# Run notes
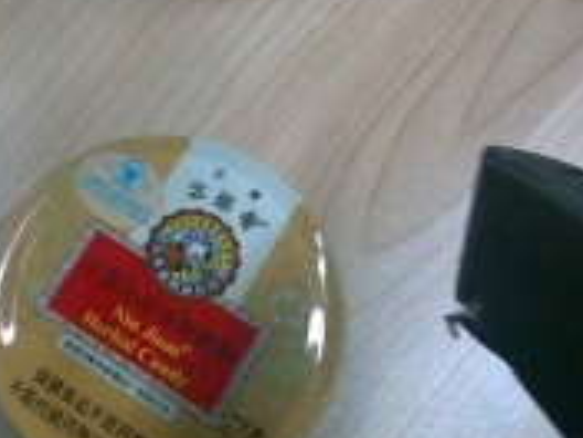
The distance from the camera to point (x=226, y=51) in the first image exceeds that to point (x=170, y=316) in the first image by 4.3 cm.
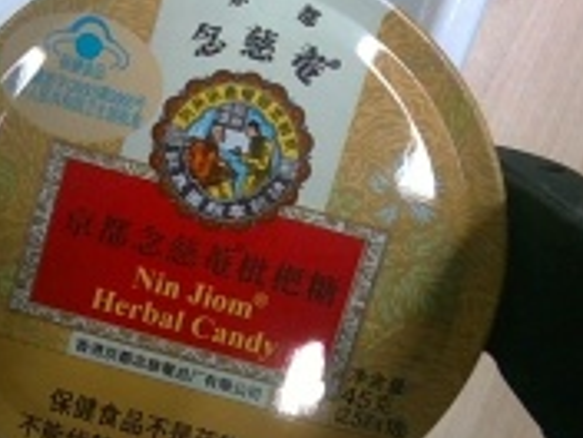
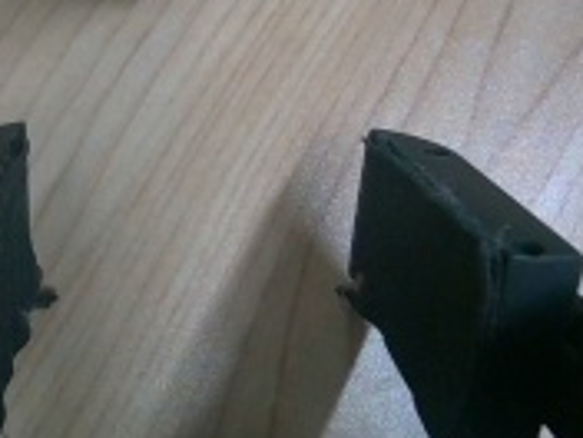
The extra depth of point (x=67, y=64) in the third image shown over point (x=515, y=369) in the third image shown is 3.6 cm.
